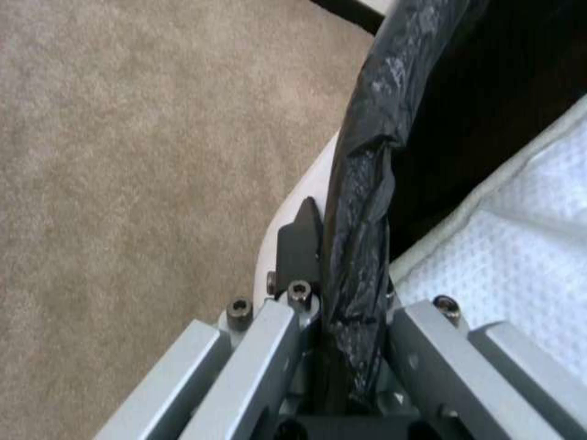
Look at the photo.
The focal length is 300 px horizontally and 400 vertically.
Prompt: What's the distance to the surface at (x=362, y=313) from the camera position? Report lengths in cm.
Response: 8.6 cm.

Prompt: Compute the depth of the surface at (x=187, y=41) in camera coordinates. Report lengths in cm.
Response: 58.2 cm.

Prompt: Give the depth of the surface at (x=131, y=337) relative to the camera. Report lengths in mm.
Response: 367 mm.

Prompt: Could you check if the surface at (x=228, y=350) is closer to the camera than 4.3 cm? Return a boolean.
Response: False

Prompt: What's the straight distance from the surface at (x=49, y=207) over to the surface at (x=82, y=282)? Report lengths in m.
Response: 0.088 m.

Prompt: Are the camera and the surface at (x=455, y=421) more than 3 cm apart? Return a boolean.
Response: True

